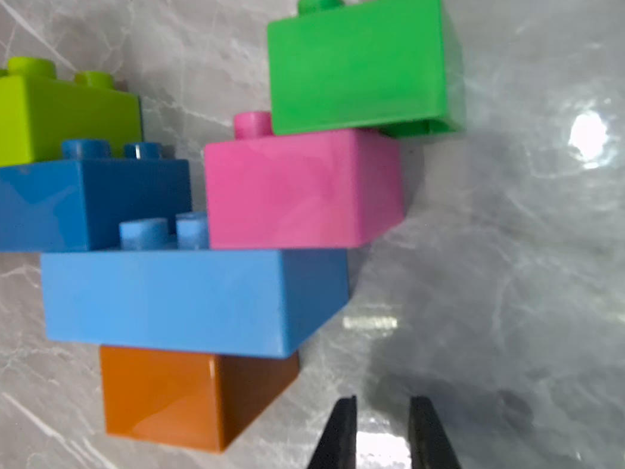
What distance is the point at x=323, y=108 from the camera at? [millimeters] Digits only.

70

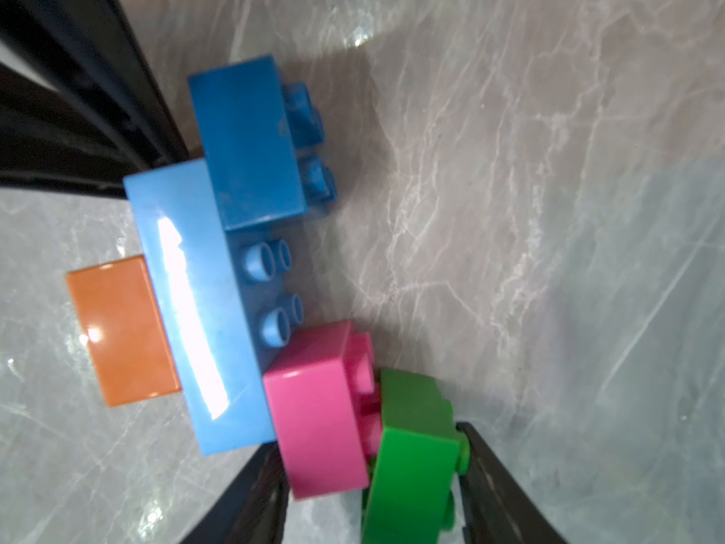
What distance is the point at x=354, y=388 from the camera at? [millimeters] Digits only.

76

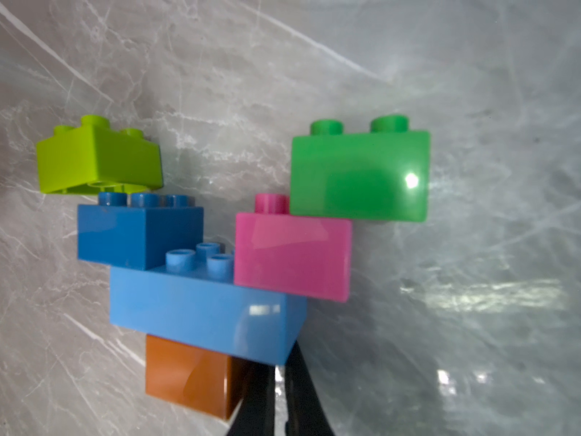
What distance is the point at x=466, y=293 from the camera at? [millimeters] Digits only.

82

